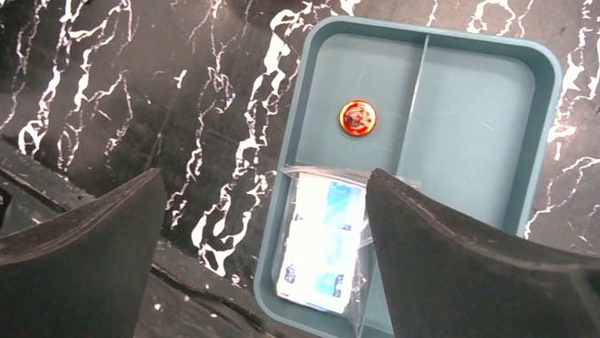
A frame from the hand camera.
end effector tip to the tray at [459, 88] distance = 18.0 cm
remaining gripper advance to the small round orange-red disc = 10.2 cm
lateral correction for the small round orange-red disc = Right
